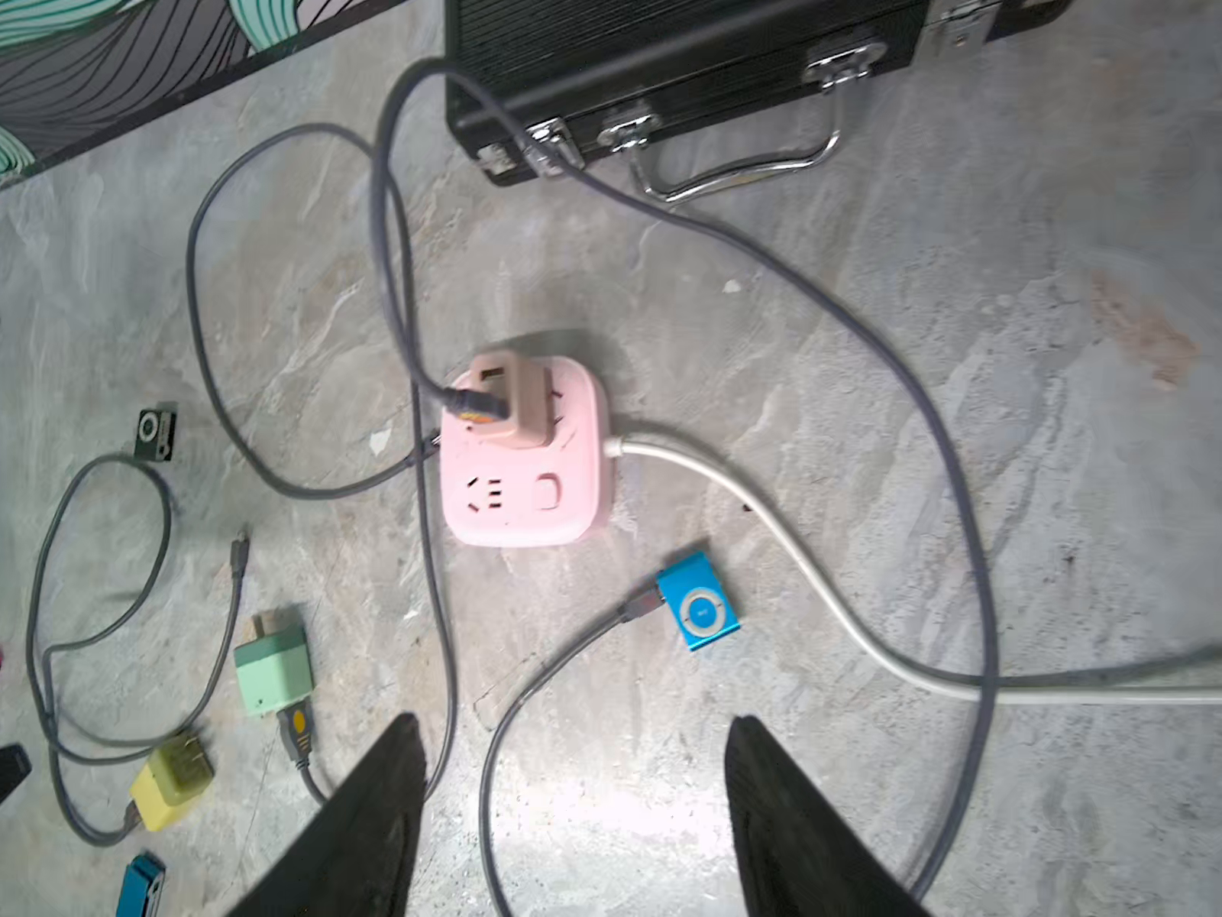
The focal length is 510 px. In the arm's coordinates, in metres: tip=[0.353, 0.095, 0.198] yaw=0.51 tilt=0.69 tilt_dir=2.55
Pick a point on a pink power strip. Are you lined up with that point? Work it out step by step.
Pink power strip: pixel (536, 500)
Going straight down, the gripper lands at: (693, 609)
Offset right in the image ~ -0.079 m
Offset up in the image ~ 0.052 m
Image right, in the arm's axes = (cos(yaw), sin(yaw)) = (cos(0.51), sin(0.51)) = (0.873, 0.488)
Image up, in the arm's axes = (-sin(yaw), cos(yaw)) = (-0.488, 0.873)
Move = offset right * image right + offset up * image up = -0.079 * (0.873, 0.488) + 0.052 * (-0.488, 0.873) = (-0.094, 0.007) m
Goal = tip + move = (0.353, 0.095) + (-0.094, 0.007) = (0.259, 0.102) m
Distance to move = sqrt((-0.094)**2 + 0.007**2) = 0.094 m
Lined up (within 0.02 m)? 0.094 >= 0.02, so no
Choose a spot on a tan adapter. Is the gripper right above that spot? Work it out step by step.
Tan adapter: pixel (511, 397)
Going straight down, the gripper lands at: (693, 609)
Offset right in the image ~ -0.073 m
Offset up in the image ~ 0.095 m
Image right, in the arm's axes = (cos(yaw), sin(yaw)) = (cos(0.51), sin(0.51)) = (0.873, 0.488)
Image up, in the arm's axes = (-sin(yaw), cos(yaw)) = (-0.488, 0.873)
Move = offset right * image right + offset up * image up = -0.073 * (0.873, 0.488) + 0.095 * (-0.488, 0.873) = (-0.110, 0.047) m
Goal = tip + move = (0.353, 0.095) + (-0.110, 0.047) = (0.243, 0.142) m
Distance to move = sqrt((-0.110)**2 + 0.047**2) = 0.120 m
Lined up (within 0.02 m)? 0.120 >= 0.02, so no
